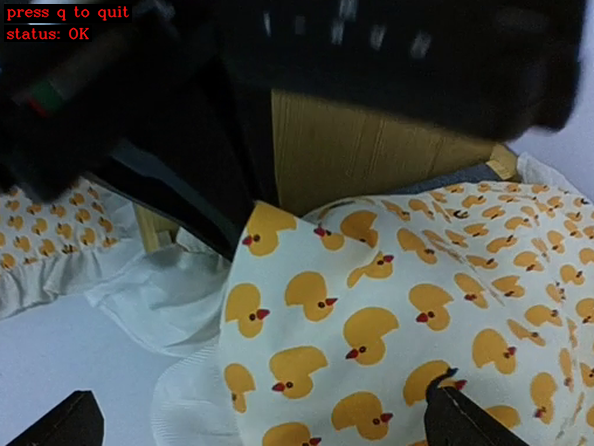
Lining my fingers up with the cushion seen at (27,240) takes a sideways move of 22.1 centimeters left.
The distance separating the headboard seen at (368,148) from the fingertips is 25.7 centimeters.
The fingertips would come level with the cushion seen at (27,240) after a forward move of 22.7 centimeters.
